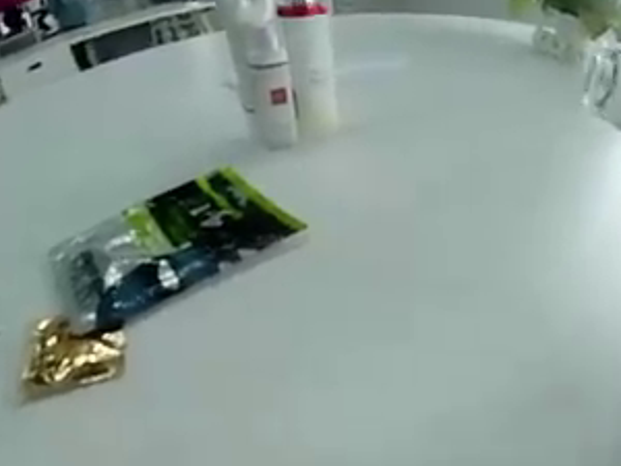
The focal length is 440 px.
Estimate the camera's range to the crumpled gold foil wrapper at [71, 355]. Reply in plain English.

The estimated depth of the crumpled gold foil wrapper at [71, 355] from the camera is 20.7 cm.

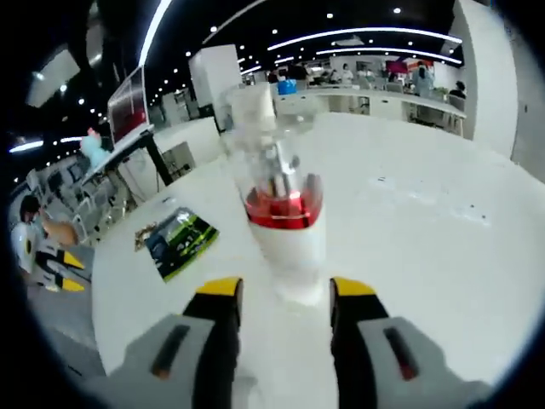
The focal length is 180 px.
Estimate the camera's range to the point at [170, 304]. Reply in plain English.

The estimated depth of the point at [170, 304] from the camera is 16.3 cm.

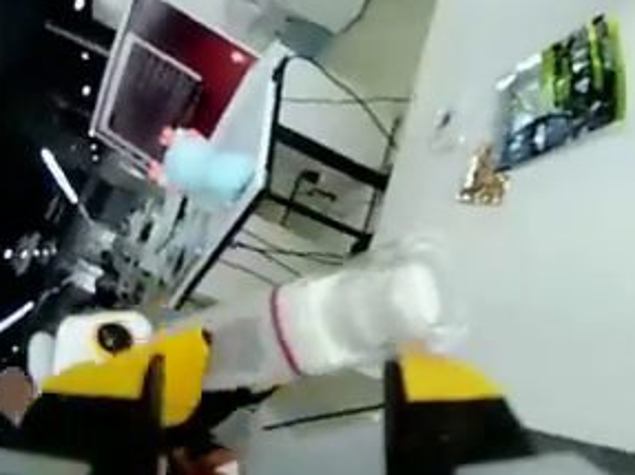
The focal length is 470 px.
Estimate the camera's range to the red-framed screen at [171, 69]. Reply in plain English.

The estimated depth of the red-framed screen at [171, 69] from the camera is 66.8 cm.

